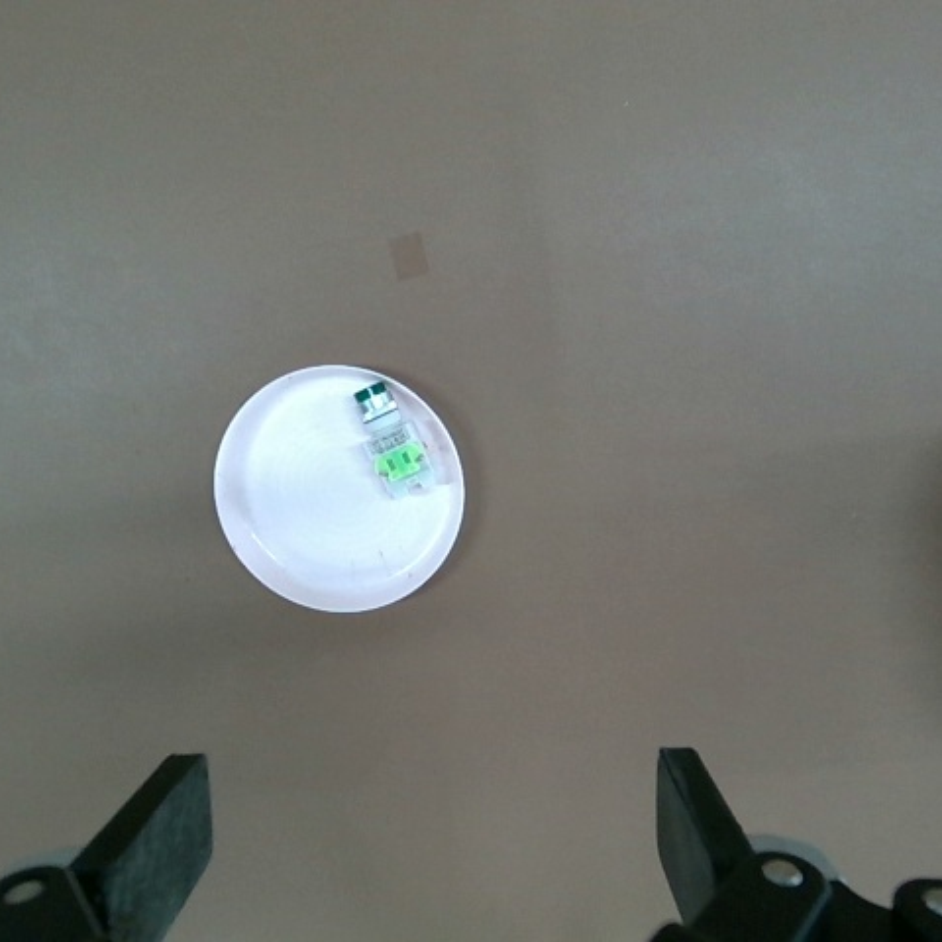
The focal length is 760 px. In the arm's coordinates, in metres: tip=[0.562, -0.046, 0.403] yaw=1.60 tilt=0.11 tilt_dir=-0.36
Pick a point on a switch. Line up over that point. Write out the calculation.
Switch: pixel (387, 448)
Where the gripper would land: (496, 458)
Offset right in the image ≈ -0.077 m
Offset up in the image ≈ 0.013 m
Image right, in the arm's axes = (cos(yaw), sin(yaw)) = (cos(1.60), sin(1.60)) = (-0.029, 1.000)
Image up, in the arm's axes = (-sin(yaw), cos(yaw)) = (-1.000, -0.029)
Move = offset right * image right + offset up * image up = -0.077 * (-0.029, 1.000) + 0.013 * (-1.000, -0.029) = (-0.011, -0.077) m
Goal = tip + move = (0.562, -0.046) + (-0.011, -0.077) = (0.551, -0.123) m
Distance to move = sqrt((-0.011)^2 + (-0.077)^2) = 0.078 m
Lined up to begin with (within 0.02 m)? 0.078 >= 0.02, so no
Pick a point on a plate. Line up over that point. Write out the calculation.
Plate: pixel (314, 550)
Where the gripper would land: (496, 458)
Offset right in the image ≈ -0.140 m
Offset up in the image ≈ -0.069 m
Image right, in the arm's axes = (cos(yaw), sin(yaw)) = (cos(1.60), sin(1.60)) = (-0.029, 1.000)
Image up, in the arm's axes = (-sin(yaw), cos(yaw)) = (-1.000, -0.029)
Move = offset right * image right + offset up * image up = -0.140 * (-0.029, 1.000) + (-0.069) * (-1.000, -0.029) = (0.073, -0.138) m
Goal = tip + move = (0.562, -0.046) + (0.073, -0.138) = (0.635, -0.184) m
Distance to move = sqrt(0.073^2 + (-0.138)^2) = 0.156 m
Lined up to begin with (within 0.02 m)? 0.156 >= 0.02, so no
